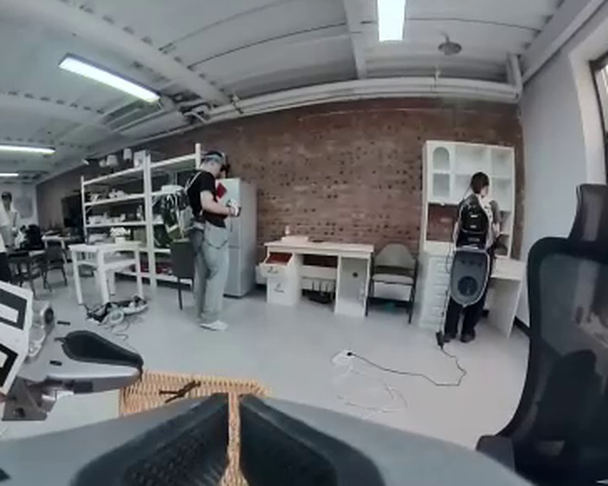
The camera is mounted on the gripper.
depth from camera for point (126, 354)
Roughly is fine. 0.2m
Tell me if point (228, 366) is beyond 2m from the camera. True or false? false
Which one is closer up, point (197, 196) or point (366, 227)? point (197, 196)
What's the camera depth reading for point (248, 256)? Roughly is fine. 3.3m
